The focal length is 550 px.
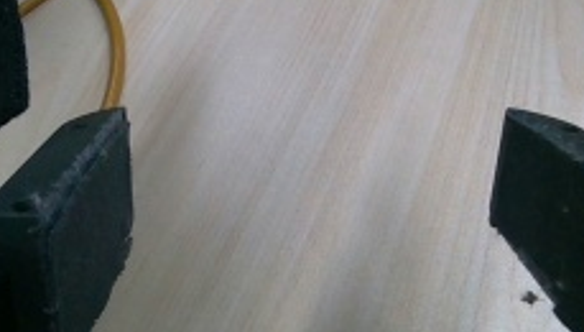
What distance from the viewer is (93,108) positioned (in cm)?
18.3

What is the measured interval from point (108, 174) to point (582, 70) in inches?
6.36

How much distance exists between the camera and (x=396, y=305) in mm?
152

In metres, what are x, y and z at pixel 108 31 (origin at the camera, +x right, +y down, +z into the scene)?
(-0.068, -0.050, 0.198)

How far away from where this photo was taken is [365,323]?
5.92 inches

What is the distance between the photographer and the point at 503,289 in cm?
15.3

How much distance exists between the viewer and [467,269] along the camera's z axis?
156 mm

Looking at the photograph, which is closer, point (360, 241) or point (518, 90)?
point (360, 241)

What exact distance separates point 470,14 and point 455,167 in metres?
0.062

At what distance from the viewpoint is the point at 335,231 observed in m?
0.162

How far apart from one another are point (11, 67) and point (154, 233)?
9.1cm

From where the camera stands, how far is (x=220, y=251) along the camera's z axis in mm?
160

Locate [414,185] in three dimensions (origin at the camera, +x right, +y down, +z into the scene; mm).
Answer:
(36, 5, 167)

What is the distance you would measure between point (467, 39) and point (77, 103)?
0.136m

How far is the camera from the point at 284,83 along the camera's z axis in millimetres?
185

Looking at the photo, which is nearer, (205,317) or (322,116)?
(205,317)

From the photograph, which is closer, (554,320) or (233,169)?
(554,320)
